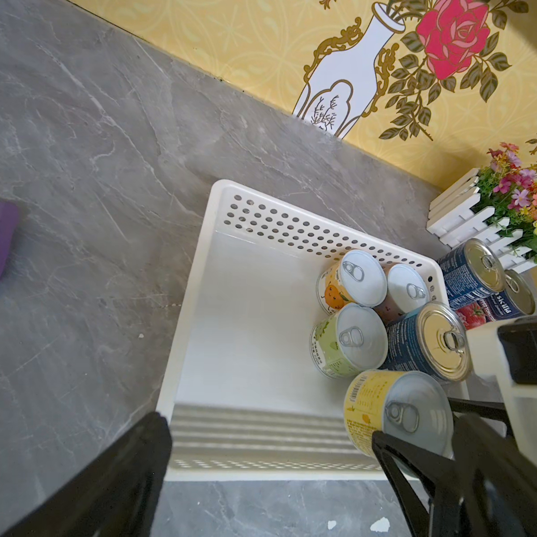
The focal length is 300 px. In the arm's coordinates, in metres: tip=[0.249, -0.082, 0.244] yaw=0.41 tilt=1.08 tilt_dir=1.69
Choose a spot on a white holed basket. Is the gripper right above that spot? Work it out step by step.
White holed basket: at (249, 403)
Where the gripper would land: (184, 445)
Error right in the picture ≈ 0.058 m
Error up in the picture ≈ 0.037 m
Picture right, in the arm's axes = (cos(yaw), sin(yaw)) = (cos(0.41), sin(0.41)) = (0.917, 0.399)
Picture up, in the arm's axes = (-sin(yaw), cos(yaw)) = (-0.399, 0.917)
Move = error right × picture right + error up × picture up = 0.058 × (0.917, 0.399) + 0.037 × (-0.399, 0.917) = (0.038, 0.057) m
Target = tip + move = (0.249, -0.082) + (0.038, 0.057) = (0.287, -0.025) m
Length of the move = √(0.038² + 0.057²) = 0.069 m
Lined up (within 0.02 m)? 0.069 ≥ 0.02, so no
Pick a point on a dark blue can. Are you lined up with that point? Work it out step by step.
Dark blue can: at (472, 271)
Where the gripper would land: (184, 445)
Error right in the picture ≈ 0.346 m
Error up in the picture ≈ 0.206 m
Picture right, in the arm's axes = (cos(yaw), sin(yaw)) = (cos(0.41), sin(0.41)) = (0.917, 0.399)
Picture up, in the arm's axes = (-sin(yaw), cos(yaw)) = (-0.399, 0.917)
Move = error right × picture right + error up × picture up = 0.346 × (0.917, 0.399) + 0.206 × (-0.399, 0.917) = (0.235, 0.327) m
Target = tip + move = (0.249, -0.082) + (0.235, 0.327) = (0.484, 0.245) m
Length of the move = √(0.235² + 0.327²) = 0.403 m
Lined up (within 0.02 m)? 0.403 ≥ 0.02, so no
